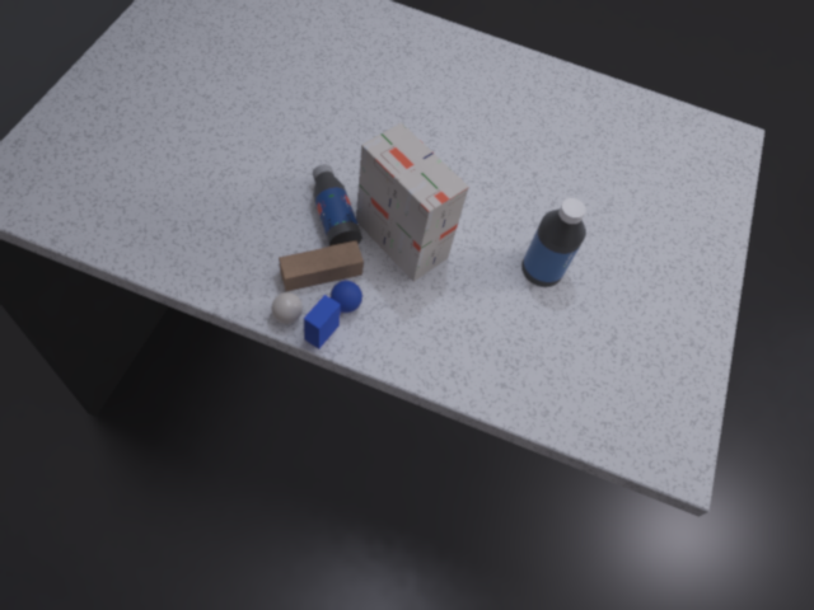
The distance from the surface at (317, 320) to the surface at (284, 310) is 5.4 cm.
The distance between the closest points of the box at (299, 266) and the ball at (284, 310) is 1.5 cm.
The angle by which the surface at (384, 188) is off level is 90°.
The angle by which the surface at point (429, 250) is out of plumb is 0°.
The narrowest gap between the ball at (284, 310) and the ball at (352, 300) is 3.6 cm.
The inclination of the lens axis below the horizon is 60°.
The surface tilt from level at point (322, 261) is 0°.
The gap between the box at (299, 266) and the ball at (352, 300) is 1.7 cm.
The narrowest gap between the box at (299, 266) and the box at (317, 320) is 4.8 cm.
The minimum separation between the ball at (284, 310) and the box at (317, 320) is 1.9 cm.
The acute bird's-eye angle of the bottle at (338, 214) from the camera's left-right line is 72°.
